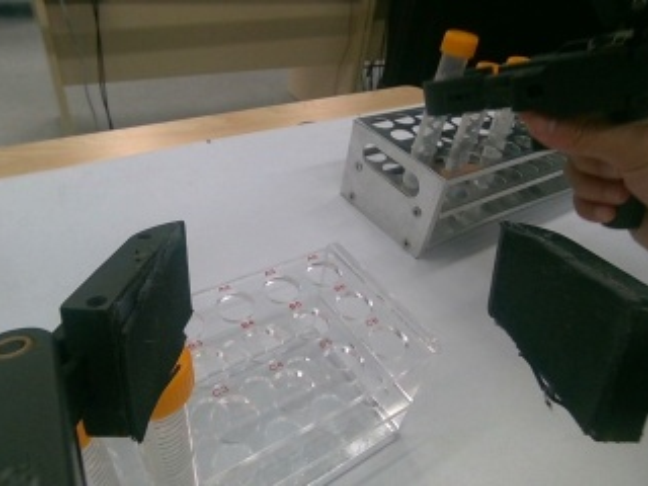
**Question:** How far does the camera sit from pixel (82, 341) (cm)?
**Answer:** About 6.3 cm.

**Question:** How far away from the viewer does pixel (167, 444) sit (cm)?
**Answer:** About 12.3 cm.

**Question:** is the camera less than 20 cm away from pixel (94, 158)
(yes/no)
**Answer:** No.

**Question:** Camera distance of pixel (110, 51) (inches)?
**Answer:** About 53.3 in.

